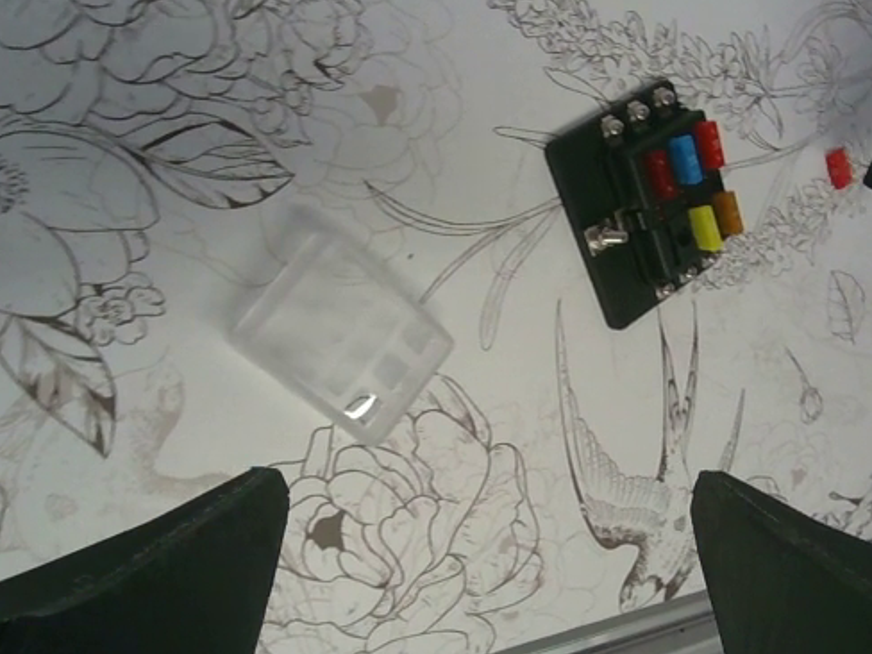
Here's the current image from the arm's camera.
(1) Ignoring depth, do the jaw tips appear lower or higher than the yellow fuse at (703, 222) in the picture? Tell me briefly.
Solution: In the picture, the jaw tips appear lower than the yellow fuse at (703, 222).
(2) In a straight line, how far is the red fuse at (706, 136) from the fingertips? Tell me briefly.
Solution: 20.1 cm in a straight line.
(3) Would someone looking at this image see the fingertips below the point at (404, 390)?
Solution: Yes.
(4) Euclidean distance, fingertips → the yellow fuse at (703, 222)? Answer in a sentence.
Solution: Distance is 19.1 cm.
